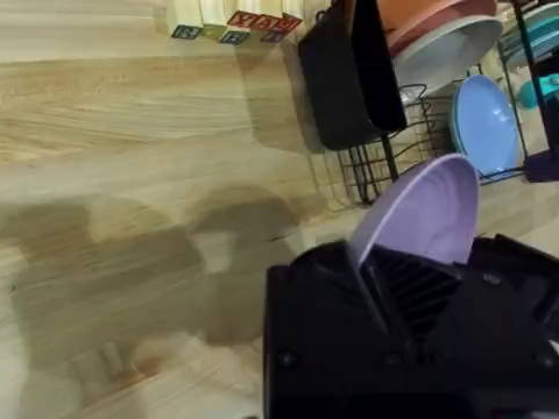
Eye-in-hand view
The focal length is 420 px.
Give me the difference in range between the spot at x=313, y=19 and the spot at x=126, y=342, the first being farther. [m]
0.198m
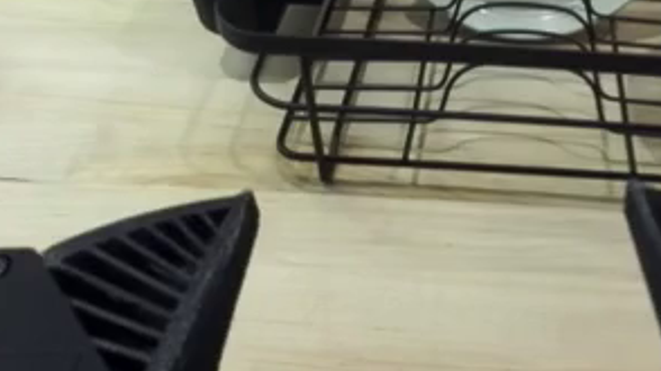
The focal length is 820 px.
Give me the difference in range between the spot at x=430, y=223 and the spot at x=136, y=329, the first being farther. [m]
0.248m
